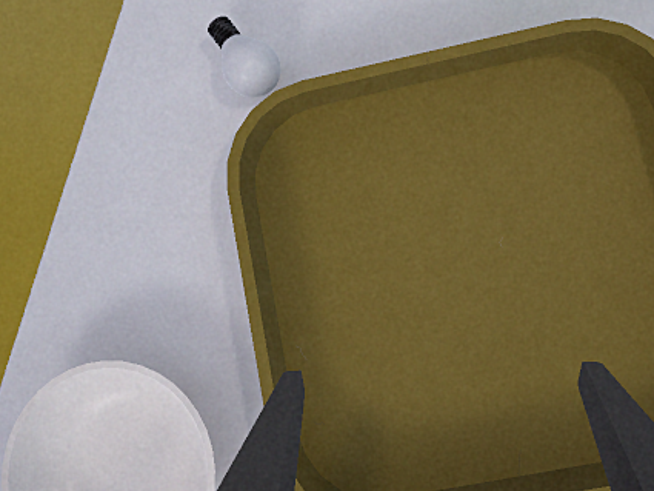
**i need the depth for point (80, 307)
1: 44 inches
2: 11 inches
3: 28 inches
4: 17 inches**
2

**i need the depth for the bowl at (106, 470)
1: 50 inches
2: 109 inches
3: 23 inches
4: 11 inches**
4

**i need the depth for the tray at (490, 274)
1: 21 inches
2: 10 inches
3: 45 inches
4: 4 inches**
2

